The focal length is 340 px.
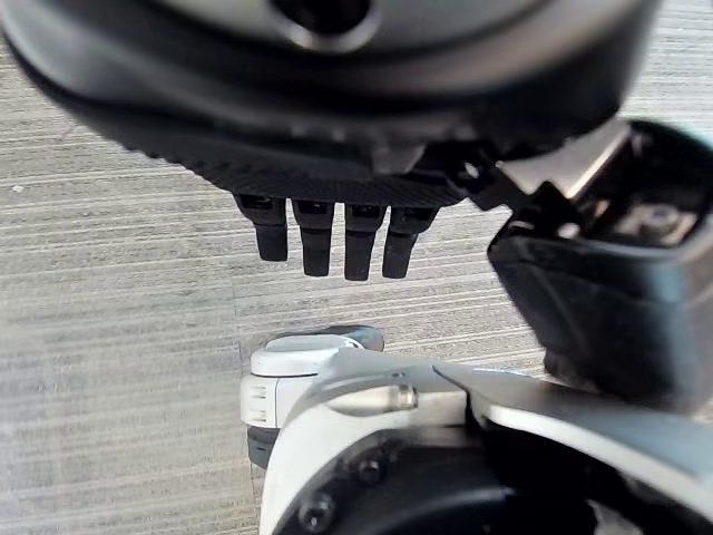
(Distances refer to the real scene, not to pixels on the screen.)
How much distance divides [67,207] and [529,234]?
0.654 metres

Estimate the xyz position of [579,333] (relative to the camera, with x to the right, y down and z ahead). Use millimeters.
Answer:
(54, 14, 87)

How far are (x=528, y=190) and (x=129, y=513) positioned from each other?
711 mm

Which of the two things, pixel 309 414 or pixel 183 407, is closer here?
pixel 309 414

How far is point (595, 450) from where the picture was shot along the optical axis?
7.2 centimetres

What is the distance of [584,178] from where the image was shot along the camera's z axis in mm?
70

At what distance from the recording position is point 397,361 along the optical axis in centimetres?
14.4

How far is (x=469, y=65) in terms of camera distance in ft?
0.158

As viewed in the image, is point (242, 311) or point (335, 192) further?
point (242, 311)

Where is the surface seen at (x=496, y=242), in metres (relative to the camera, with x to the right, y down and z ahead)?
(0.033, -0.010, 0.090)

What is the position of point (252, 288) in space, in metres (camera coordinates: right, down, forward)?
(-0.193, 0.014, 0.541)

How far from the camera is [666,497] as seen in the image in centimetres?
6.4

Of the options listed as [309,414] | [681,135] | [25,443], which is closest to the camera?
[681,135]

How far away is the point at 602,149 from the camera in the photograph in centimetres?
7.1

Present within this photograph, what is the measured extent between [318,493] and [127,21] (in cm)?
10.0

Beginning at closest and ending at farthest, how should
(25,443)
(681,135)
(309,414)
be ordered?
(681,135) < (309,414) < (25,443)

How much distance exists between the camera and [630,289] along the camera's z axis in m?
0.069

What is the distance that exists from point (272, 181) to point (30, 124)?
67.1cm

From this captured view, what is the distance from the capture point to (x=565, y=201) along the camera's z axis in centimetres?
7.5

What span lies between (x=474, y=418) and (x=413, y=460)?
0.85 inches

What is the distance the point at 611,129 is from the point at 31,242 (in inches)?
27.42

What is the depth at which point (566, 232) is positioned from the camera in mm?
72

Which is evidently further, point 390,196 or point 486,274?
point 486,274
